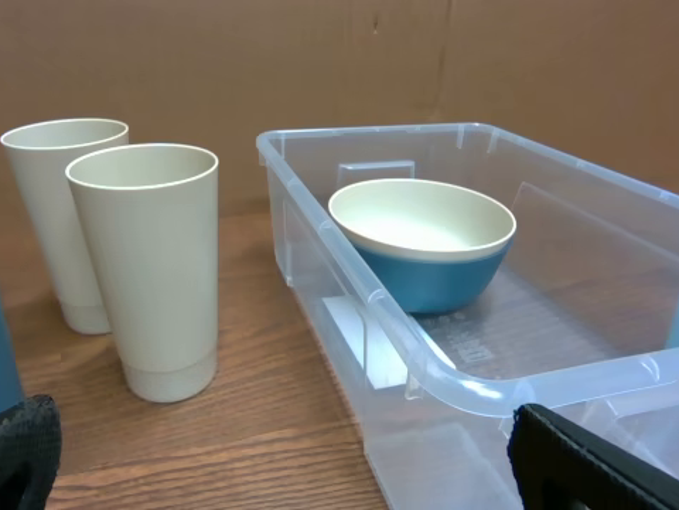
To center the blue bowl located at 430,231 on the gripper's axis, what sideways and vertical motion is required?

You'd move 14.8 centimeters to the right and 11.6 centimeters down.

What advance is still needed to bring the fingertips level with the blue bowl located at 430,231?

37.3 centimeters forward.

